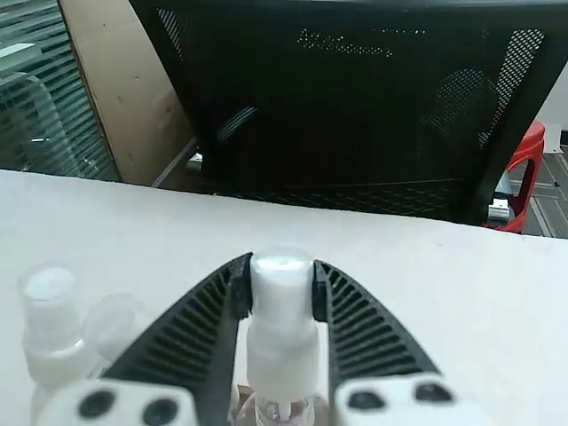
Measure the light wooden panel at (125, 98) to pixel (159, 191), straight line. [mm] Number only.
=> 850
Which is closer to the camera if you compare the light wooden panel at (125, 98) and pixel (461, 376)?
=> pixel (461, 376)
Depth estimate for pixel (451, 214), please. [mm] Number only.
=> 578
what's the real distance pixel (85, 139) to pixel (451, 214)
[mm] Number only.
=> 936
Of the two, pixel (521, 37) and pixel (257, 138), which one is farther back?
=> pixel (257, 138)
Nearer to camera: pixel (85, 139), or pixel (159, 191)?
=> pixel (159, 191)
